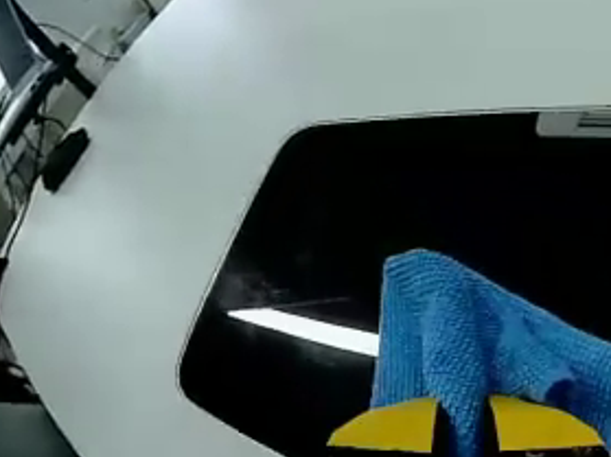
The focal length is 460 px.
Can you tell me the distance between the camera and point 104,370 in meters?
0.272

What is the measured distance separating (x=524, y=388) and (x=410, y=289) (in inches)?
1.66

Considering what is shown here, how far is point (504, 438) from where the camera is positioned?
81 mm

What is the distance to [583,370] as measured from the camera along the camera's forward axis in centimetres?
9.6

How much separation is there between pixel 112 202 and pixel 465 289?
0.367 metres

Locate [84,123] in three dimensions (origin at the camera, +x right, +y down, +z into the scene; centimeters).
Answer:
(-38.9, -16.4, 70.9)

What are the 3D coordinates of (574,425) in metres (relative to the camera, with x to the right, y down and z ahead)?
(0.054, 0.044, 0.080)

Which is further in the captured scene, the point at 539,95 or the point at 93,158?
the point at 93,158

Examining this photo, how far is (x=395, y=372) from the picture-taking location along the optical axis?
0.399 ft

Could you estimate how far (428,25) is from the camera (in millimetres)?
260

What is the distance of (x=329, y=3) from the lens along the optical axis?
1.200 ft

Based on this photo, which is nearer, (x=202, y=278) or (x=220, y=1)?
(x=202, y=278)

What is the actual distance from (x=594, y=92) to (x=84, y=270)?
1.280ft

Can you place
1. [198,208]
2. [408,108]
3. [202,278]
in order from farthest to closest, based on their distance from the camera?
[198,208] > [202,278] > [408,108]

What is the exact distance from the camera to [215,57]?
44.9cm

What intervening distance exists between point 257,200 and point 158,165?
0.164 meters

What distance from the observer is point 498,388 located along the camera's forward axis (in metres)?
0.101

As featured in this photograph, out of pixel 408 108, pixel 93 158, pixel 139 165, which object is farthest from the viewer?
pixel 93 158

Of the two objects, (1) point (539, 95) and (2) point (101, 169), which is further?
(2) point (101, 169)

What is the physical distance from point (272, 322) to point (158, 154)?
25.0 cm

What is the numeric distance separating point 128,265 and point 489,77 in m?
0.267

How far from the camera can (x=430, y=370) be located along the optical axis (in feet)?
0.345

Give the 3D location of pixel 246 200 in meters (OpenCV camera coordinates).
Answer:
(-0.035, -0.016, 0.266)
